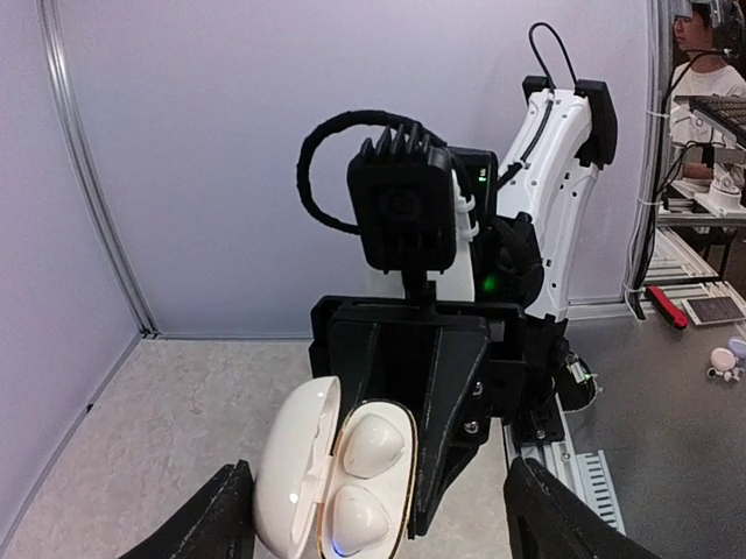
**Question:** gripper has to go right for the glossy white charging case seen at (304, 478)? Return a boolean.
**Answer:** False

